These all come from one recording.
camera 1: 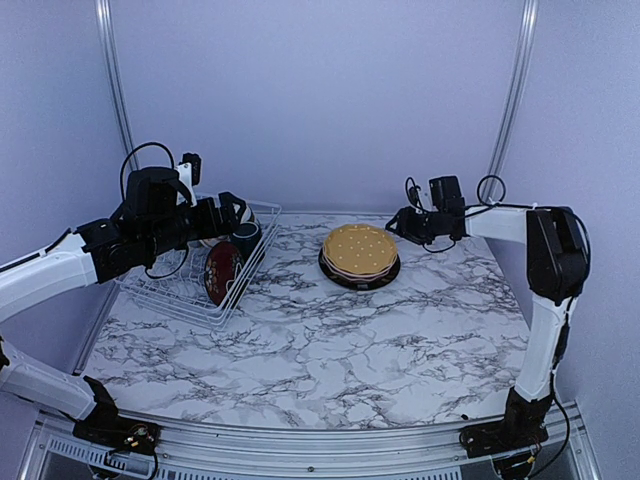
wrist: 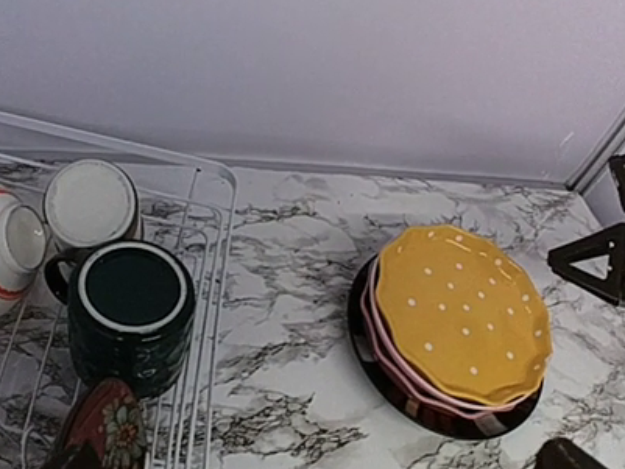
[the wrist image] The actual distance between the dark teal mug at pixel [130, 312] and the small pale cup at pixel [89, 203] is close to 0.088 m.
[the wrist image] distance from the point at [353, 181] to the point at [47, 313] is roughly 0.389 m
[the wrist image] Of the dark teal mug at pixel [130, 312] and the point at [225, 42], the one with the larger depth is the point at [225, 42].
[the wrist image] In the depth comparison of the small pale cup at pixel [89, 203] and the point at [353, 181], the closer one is the small pale cup at pixel [89, 203].
